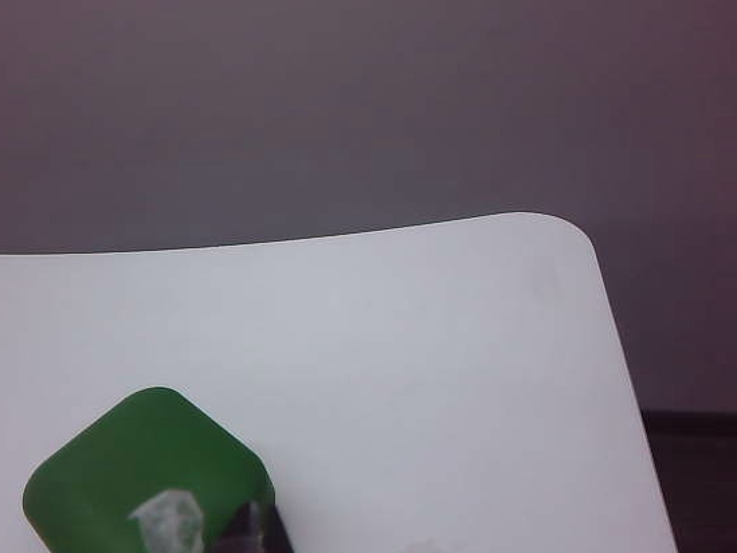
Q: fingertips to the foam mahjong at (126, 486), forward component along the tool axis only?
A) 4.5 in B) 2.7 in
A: A
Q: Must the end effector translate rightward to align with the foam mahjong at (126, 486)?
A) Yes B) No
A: B
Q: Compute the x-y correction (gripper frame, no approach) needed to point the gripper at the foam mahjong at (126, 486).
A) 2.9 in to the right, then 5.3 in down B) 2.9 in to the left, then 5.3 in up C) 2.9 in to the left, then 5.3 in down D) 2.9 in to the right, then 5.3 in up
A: C
